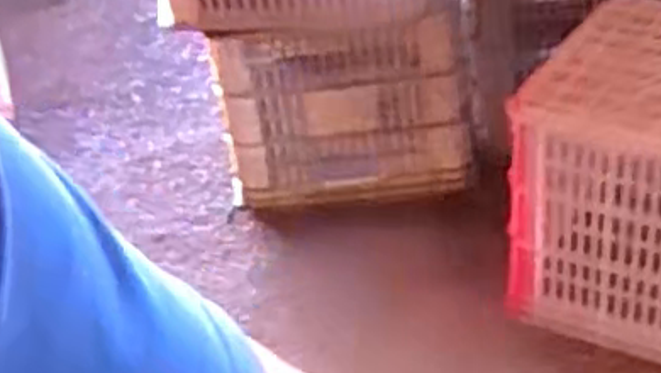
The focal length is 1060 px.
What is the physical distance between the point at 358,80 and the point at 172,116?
53.9 cm

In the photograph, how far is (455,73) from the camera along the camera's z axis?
1.413m

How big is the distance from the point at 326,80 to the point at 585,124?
41.7 cm

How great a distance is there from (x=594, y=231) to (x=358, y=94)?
422 millimetres

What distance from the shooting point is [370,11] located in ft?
4.424

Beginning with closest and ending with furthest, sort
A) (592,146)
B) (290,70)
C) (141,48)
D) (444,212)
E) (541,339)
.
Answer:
(592,146) < (541,339) < (290,70) < (444,212) < (141,48)

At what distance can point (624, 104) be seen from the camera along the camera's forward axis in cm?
113.6

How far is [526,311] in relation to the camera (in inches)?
48.89

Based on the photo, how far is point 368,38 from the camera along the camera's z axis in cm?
137.3

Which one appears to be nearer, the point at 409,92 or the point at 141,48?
the point at 409,92

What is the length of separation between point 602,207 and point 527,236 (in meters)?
0.104

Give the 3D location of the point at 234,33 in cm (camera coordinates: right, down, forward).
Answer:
(-11.8, -19.2, 135.1)

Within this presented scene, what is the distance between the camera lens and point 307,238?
153.1 cm

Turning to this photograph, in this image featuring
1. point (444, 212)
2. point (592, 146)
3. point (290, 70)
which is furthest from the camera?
point (444, 212)

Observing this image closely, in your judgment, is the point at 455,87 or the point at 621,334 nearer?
the point at 621,334

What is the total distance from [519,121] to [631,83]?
0.142m

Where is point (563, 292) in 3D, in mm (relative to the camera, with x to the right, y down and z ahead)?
(270, 123, 1207)

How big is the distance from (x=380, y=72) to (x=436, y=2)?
0.121 meters

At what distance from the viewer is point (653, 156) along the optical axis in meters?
1.058

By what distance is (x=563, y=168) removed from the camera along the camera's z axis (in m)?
1.138

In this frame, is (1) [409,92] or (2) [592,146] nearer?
(2) [592,146]

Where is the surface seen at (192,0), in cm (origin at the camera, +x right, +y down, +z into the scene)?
(-16.9, -22.9, 133.8)

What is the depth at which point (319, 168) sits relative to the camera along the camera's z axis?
149.6cm
